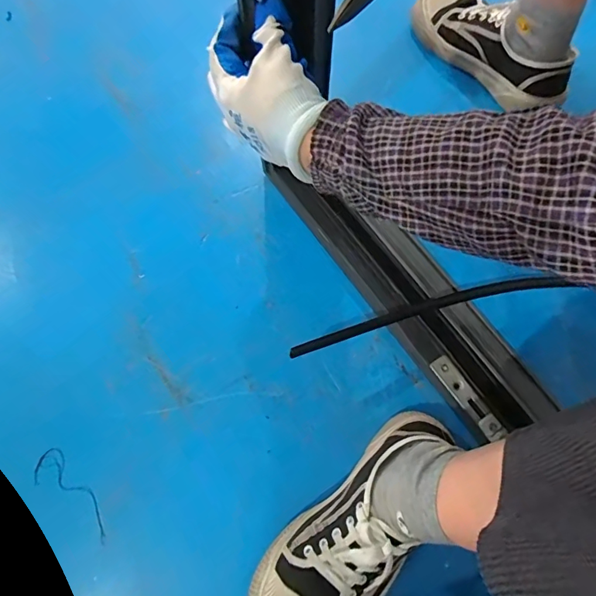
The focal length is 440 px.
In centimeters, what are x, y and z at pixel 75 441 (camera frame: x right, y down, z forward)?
(-23.1, 14.9, 45.7)

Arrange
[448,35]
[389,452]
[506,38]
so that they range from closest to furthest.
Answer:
[389,452], [506,38], [448,35]

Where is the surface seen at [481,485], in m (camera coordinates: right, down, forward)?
(0.119, 0.122, 0.286)

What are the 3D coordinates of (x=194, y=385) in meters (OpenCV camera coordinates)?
(-0.113, 0.095, 0.479)

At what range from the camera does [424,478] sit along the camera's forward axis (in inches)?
13.68

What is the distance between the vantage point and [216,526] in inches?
17.07

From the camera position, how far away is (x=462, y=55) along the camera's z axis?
0.591 m

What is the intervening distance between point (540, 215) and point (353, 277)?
282mm

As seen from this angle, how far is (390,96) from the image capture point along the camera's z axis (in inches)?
25.21

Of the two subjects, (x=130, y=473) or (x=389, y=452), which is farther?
(x=130, y=473)

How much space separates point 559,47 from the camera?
52.4 cm

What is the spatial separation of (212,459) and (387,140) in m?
0.351

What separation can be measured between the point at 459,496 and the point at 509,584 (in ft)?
0.352

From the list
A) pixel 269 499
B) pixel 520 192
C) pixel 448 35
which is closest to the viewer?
pixel 520 192

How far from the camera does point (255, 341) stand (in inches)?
19.62

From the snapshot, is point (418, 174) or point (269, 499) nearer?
point (418, 174)

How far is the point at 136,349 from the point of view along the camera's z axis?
48.4 cm

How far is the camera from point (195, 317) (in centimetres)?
50.5

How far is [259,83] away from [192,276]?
0.259 m

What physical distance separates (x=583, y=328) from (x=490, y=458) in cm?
28.5

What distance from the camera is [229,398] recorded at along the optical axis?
0.475 m

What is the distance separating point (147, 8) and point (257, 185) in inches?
58.63
